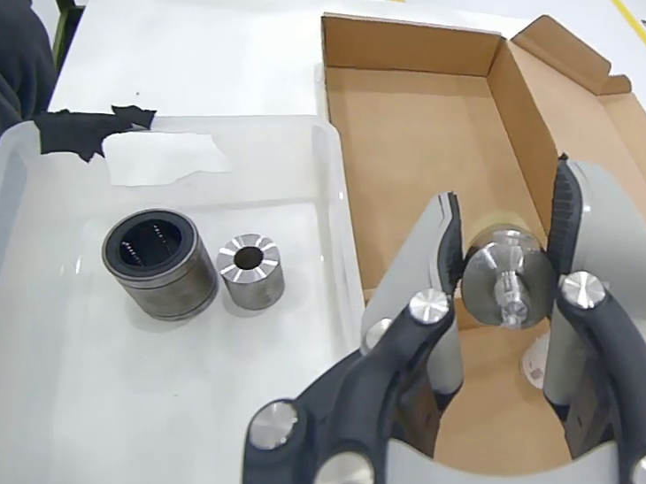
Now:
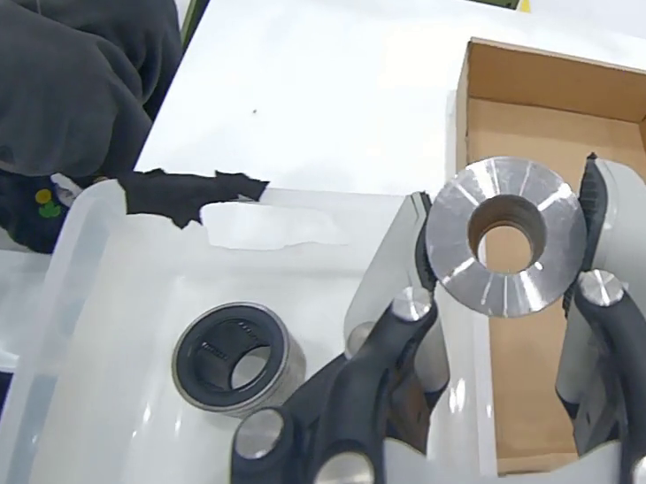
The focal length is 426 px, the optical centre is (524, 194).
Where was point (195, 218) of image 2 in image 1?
[98, 150]
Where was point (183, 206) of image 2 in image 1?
[88, 138]
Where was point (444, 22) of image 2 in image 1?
[306, 14]
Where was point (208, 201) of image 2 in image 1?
[108, 132]
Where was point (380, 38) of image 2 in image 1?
[245, 28]
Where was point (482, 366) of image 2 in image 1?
[344, 218]
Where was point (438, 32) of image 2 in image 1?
[299, 21]
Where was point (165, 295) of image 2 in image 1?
[78, 237]
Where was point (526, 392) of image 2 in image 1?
hidden
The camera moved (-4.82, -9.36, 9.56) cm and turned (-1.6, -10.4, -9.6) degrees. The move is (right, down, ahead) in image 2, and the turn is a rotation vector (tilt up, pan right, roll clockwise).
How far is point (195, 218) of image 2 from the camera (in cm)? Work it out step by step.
Match in image 1: (98, 150)
Lens distortion: too large to triangulate
Depth by eye ≈ 22.2 cm
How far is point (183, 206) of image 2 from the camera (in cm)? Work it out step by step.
Match in image 1: (88, 138)
Lens distortion: too large to triangulate
Depth by eye ≈ 21.3 cm
